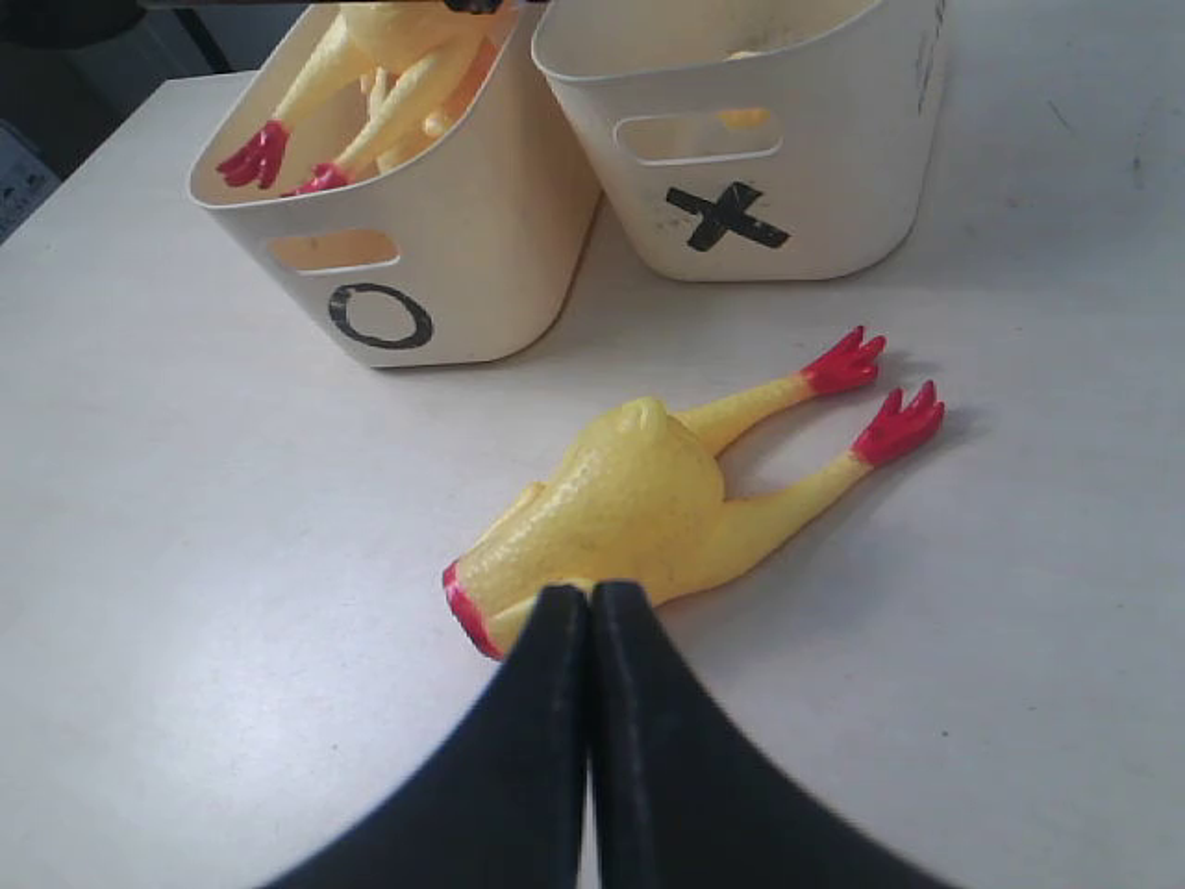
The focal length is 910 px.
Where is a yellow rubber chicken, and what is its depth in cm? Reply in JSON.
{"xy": [632, 508], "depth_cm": 36.7}
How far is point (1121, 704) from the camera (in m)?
0.310
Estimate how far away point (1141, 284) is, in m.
0.407
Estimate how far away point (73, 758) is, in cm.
46.1
